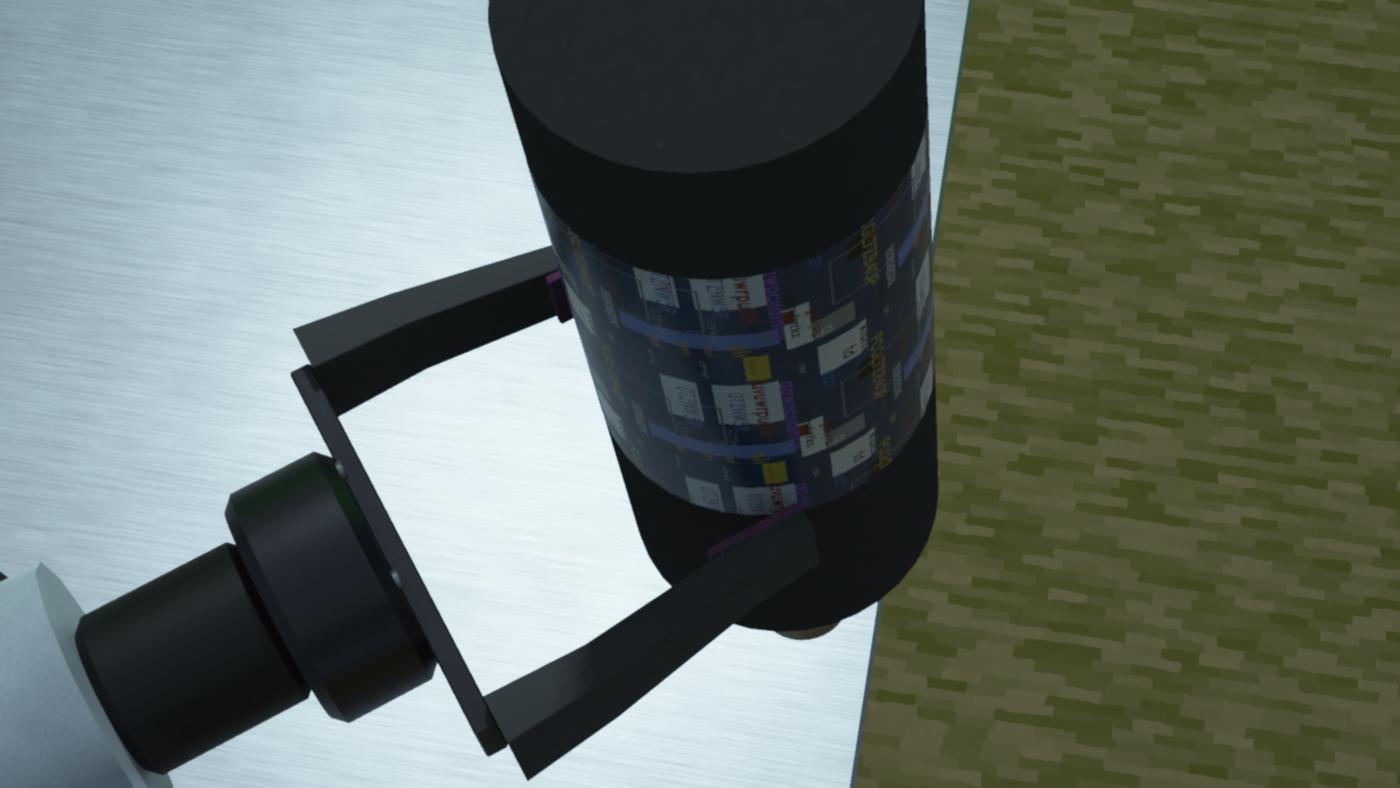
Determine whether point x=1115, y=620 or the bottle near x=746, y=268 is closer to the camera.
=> The bottle near x=746, y=268, by the look of it.
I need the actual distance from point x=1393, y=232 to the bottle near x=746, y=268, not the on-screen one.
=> Roughly 1.68 m in a straight line.
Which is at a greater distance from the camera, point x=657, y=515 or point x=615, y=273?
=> Point x=657, y=515, by depth.
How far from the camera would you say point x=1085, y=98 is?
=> That's 2.12 m.
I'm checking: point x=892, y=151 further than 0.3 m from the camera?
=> yes
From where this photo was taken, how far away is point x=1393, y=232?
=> Approximately 2.04 m.
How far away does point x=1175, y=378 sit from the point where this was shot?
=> 1.96 m, roughly.
